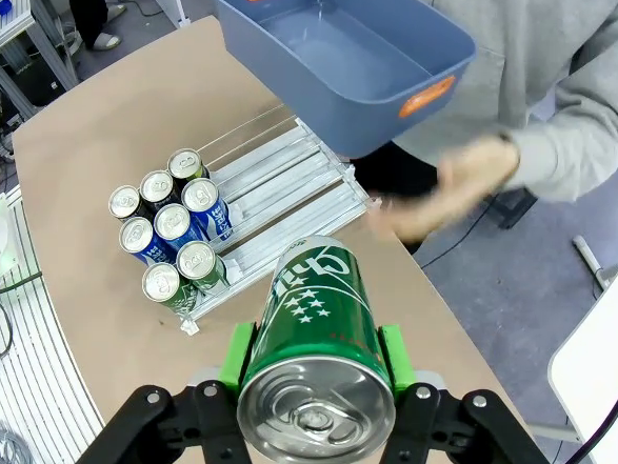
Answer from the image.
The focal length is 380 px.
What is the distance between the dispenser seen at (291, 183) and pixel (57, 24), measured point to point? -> 91.5 inches or so.
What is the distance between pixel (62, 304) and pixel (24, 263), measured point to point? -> 11.6 inches or so.
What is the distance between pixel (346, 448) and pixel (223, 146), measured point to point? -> 25.7 inches or so.
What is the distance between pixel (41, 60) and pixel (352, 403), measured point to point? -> 96.7 inches or so.
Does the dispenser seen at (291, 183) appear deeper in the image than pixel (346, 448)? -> yes
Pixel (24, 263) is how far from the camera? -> 29.1 inches or so.
